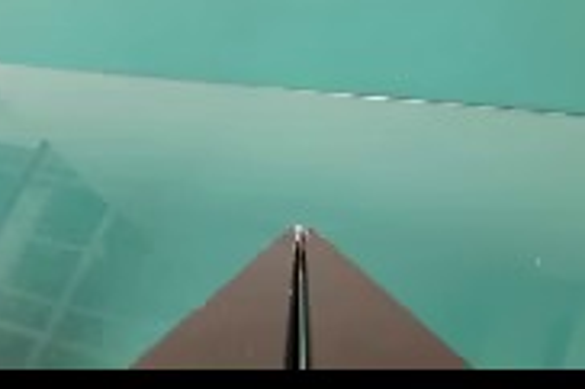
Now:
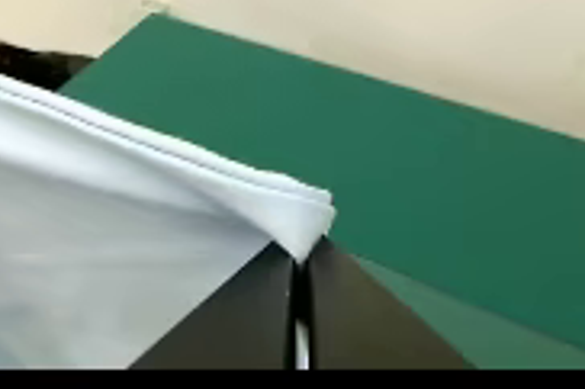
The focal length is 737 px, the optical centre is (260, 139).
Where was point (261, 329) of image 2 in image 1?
on the gripper
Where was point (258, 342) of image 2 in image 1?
on the gripper
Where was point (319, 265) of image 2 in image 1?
on the gripper
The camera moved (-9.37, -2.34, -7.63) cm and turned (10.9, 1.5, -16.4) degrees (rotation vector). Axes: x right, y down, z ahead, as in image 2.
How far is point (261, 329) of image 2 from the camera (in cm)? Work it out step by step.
In image 1: it moves with the camera, so can't triangulate
Estimated depth ≈ 11.6 cm
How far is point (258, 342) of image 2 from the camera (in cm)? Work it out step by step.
In image 1: it moves with the camera, so can't triangulate
Estimated depth ≈ 11.1 cm
